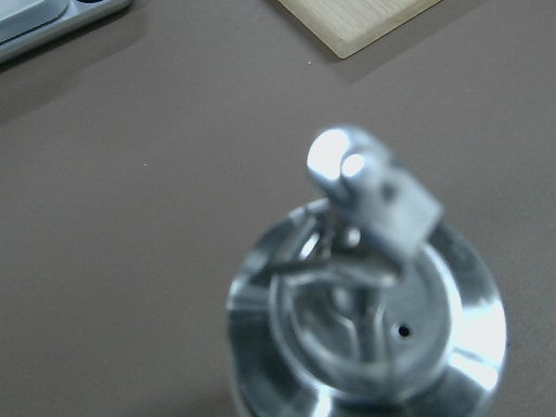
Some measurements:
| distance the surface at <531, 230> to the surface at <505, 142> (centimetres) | 5.7 |
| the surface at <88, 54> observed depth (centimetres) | 35.7 |
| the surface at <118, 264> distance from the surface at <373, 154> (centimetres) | 24.0 |
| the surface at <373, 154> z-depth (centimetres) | 6.7 |
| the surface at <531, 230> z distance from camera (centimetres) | 26.6 |
